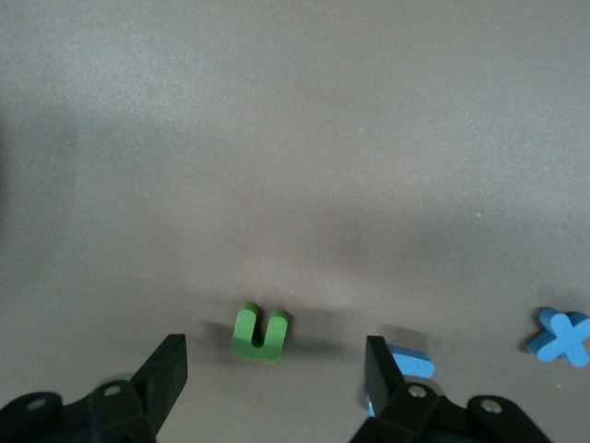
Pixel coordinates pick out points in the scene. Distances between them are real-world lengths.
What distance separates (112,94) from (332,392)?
169mm

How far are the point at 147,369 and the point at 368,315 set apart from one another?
0.10 m

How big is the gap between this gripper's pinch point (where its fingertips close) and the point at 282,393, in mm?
23

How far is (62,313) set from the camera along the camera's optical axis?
0.17 metres

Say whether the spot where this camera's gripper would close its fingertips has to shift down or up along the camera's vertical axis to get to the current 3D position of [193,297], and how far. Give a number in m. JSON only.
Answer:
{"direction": "up", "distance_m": 0.029}

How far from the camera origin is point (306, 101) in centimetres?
14.9

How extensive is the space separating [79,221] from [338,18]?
14.2 centimetres

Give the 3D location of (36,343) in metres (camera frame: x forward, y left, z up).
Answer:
(0.170, 0.126, -0.057)

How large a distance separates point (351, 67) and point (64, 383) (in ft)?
0.65

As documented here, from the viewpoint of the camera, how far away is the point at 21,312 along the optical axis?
167 mm

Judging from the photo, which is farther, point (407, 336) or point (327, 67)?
point (407, 336)

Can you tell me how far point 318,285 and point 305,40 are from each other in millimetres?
105

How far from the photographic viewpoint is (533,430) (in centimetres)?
9.1

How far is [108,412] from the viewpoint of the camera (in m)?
0.10

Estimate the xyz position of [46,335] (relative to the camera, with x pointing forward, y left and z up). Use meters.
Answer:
(0.170, 0.120, -0.053)

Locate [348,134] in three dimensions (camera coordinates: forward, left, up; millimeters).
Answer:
(151, -21, 39)

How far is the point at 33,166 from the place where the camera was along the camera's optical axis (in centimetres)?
15.5

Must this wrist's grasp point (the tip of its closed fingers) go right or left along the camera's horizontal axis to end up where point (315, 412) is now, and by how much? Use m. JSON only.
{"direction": "right", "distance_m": 0.019}

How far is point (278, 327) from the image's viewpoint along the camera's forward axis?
160 millimetres

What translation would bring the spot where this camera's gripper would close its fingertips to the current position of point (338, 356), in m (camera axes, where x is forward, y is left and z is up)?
(0.007, -0.030, -0.001)

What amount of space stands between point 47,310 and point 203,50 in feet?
0.46

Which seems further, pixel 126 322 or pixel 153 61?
pixel 126 322

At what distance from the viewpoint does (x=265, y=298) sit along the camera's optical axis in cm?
16.6

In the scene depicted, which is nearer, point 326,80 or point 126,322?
point 326,80

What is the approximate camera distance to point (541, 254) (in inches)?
6.35
